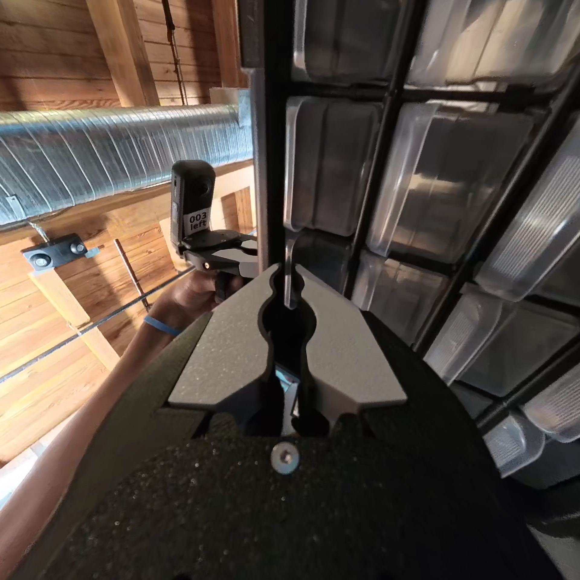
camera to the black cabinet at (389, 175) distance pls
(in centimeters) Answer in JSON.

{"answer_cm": 9.4}

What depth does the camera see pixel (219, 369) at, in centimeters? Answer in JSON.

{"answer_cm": 7.3}

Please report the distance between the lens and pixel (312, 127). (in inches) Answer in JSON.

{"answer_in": 4.0}

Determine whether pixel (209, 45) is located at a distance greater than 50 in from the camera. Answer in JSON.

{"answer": true}

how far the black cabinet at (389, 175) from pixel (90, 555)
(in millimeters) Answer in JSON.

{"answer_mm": 124}

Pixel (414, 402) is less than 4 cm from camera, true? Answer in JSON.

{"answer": false}

